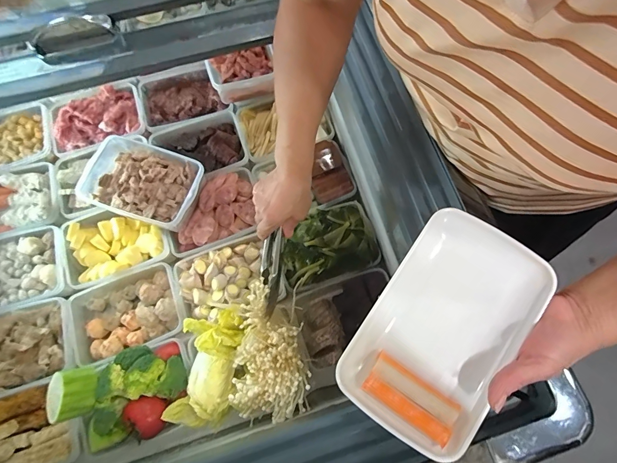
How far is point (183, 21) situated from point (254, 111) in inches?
7.87

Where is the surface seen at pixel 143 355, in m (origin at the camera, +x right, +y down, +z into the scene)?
(-0.253, 0.191, 0.556)

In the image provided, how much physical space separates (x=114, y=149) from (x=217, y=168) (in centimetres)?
17.5

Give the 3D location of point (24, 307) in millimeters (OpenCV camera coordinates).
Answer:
(-473, 127, 613)

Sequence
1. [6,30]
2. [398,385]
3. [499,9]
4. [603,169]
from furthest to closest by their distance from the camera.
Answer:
[6,30], [398,385], [603,169], [499,9]

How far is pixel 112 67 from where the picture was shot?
511 mm

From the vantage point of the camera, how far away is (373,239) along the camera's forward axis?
621 mm

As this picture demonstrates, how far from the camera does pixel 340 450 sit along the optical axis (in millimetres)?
362

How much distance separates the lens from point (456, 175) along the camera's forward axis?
0.408m

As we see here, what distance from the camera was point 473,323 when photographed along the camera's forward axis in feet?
1.105

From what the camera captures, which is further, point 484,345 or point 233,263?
point 233,263

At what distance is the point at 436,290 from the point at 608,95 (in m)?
0.215

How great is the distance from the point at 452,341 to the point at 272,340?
0.830ft

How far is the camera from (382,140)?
1.630ft

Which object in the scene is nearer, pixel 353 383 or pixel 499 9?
pixel 499 9

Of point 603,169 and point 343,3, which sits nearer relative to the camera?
point 603,169

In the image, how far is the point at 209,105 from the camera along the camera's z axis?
757 mm

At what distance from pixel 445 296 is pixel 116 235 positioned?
0.579 meters

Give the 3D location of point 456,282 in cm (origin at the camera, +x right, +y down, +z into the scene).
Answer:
(14.9, 5.1, 34.4)

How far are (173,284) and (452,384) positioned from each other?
0.469 meters

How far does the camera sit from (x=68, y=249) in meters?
0.644

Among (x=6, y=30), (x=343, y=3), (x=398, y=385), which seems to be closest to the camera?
(x=398, y=385)

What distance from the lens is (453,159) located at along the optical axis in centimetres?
40.1
